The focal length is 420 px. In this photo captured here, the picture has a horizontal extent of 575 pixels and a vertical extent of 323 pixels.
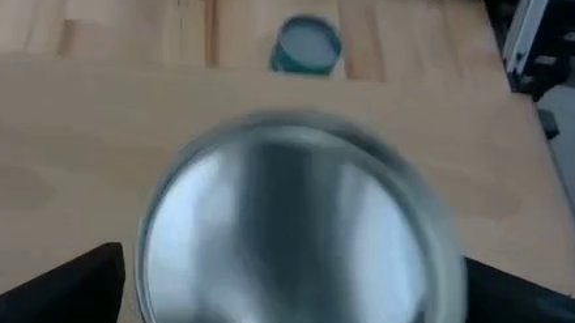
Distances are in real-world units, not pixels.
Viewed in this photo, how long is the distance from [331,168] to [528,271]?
181mm

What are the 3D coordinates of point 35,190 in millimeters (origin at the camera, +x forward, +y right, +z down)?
(169, -107, 12)

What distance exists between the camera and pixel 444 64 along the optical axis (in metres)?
0.49

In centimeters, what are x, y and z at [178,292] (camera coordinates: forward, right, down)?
(7.4, -2.0, 2.4)

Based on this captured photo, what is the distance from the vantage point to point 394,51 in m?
0.48

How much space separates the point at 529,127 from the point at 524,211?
2.20 inches

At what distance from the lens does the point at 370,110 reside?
0.24 meters

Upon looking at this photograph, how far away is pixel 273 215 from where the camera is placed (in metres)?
0.08

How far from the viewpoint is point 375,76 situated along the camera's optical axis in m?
0.46

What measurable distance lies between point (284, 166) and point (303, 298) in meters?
0.03

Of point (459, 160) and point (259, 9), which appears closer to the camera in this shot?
point (459, 160)

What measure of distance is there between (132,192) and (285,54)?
25.6cm

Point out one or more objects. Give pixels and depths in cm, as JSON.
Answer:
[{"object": "can", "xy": [299, 297], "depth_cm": 7.7}]

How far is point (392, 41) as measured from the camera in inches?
19.30

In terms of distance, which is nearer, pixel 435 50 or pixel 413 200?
pixel 413 200

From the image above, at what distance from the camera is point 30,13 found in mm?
383

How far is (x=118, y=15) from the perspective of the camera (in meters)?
0.41

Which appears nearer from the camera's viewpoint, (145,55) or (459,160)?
(459,160)
